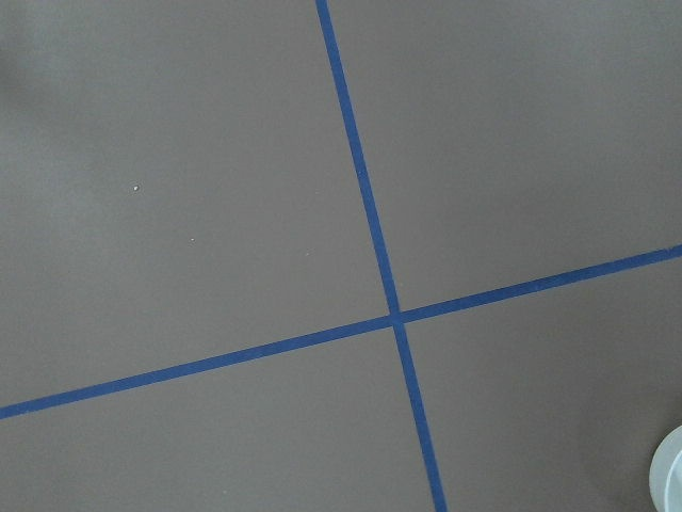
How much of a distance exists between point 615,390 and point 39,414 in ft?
1.647

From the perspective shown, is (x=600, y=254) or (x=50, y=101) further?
(x=50, y=101)

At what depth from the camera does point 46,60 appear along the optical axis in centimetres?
46.9

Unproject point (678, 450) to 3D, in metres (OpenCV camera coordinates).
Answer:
(0.261, 0.149, 0.382)

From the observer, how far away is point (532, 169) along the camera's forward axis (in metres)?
0.432

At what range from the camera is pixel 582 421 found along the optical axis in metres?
0.414

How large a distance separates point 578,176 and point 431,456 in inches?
10.66

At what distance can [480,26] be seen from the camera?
0.443 m

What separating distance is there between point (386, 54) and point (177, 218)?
0.785 ft

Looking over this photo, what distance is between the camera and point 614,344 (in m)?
0.416

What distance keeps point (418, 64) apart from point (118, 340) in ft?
1.198

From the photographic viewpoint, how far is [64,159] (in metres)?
0.460

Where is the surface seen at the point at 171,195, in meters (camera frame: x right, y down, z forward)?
(-0.155, -0.057, 0.451)

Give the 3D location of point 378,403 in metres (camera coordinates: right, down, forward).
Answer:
(0.032, 0.124, 0.426)

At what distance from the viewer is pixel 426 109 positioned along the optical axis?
44.1cm

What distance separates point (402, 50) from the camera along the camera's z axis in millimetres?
447

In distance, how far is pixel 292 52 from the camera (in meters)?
0.453

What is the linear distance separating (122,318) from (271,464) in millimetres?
185

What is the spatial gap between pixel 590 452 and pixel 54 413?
18.36 inches
